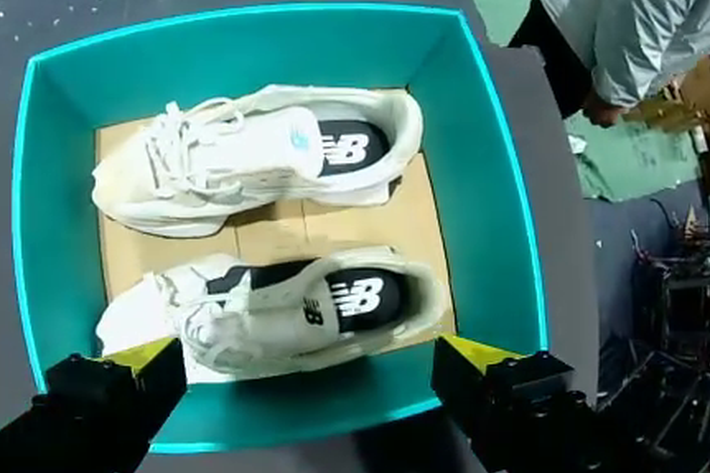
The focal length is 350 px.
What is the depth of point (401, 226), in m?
0.352
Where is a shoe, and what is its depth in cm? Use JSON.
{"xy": [247, 322], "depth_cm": 23.4}
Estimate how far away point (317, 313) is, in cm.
23.8
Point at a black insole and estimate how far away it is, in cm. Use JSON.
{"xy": [355, 145], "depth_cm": 33.6}
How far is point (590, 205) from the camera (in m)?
1.303
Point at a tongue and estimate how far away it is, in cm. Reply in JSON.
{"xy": [277, 140], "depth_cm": 26.3}
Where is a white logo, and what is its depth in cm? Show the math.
Pixel: (358, 299)
Opposite edges: (333, 301), (377, 293)
Span in pixels = √((377 - 333)² + (301 - 293)²) = 45 px
Actual span ≈ 3.3 cm
Depth = focal length × actual span / span in pixels = 350 × 3.3 / 45 = 25.7 cm
